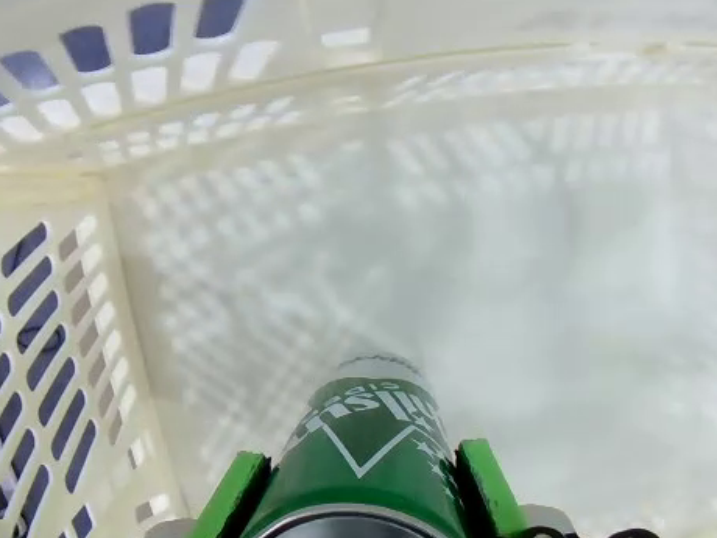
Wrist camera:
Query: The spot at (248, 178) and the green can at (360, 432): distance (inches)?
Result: 5.0 inches
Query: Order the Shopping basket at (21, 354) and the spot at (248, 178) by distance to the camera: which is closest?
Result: the Shopping basket at (21, 354)
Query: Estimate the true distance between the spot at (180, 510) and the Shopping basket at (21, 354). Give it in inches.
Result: 4.8 inches
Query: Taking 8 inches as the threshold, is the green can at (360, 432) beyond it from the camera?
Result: no
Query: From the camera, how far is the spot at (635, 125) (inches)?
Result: 8.7 inches
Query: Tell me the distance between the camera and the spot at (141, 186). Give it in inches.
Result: 8.7 inches
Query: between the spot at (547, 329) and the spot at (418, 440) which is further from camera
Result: the spot at (547, 329)
